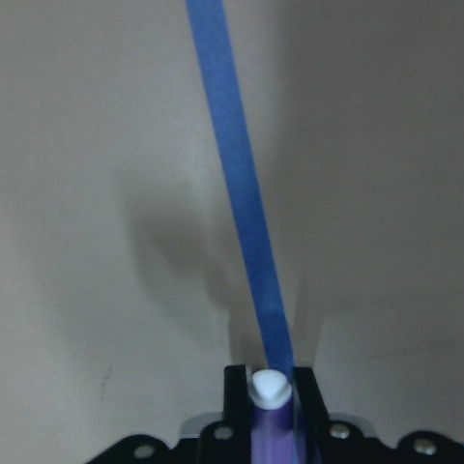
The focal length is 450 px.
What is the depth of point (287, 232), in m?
0.145
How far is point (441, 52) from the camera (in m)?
0.122
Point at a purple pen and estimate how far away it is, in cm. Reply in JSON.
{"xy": [268, 389], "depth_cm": 13.9}
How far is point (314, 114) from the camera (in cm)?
13.1
